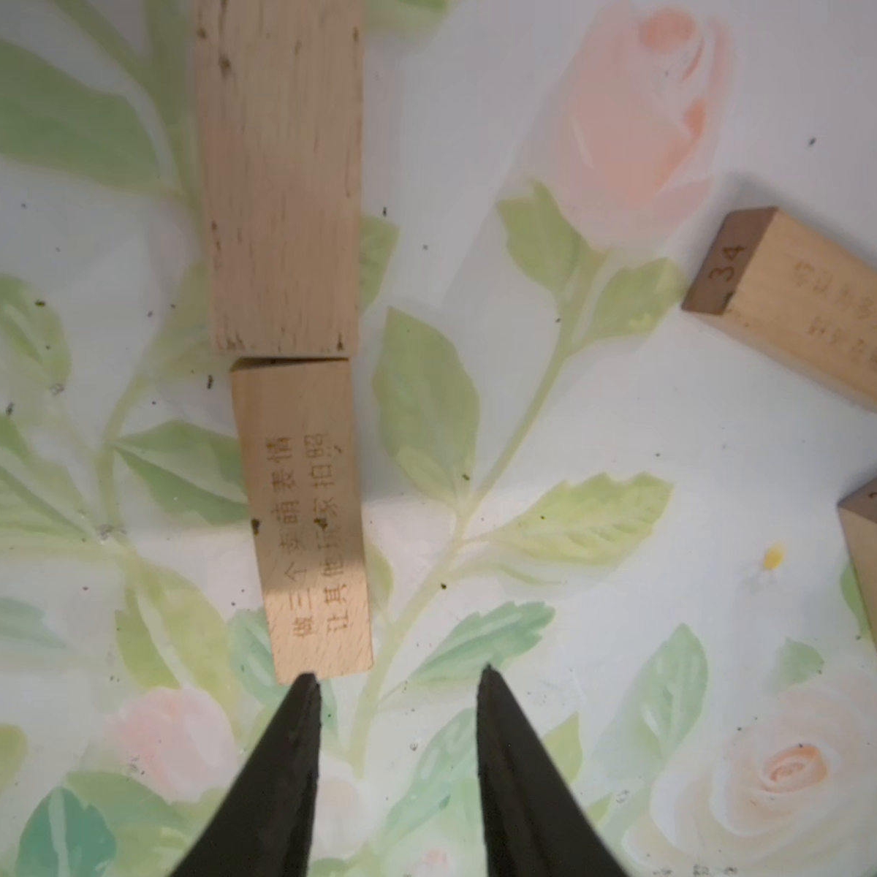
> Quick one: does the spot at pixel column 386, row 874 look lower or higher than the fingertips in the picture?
lower
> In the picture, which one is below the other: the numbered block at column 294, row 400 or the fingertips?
the fingertips
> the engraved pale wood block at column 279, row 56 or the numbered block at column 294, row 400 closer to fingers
numbered block
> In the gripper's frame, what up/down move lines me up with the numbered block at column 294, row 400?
up 0.046 m
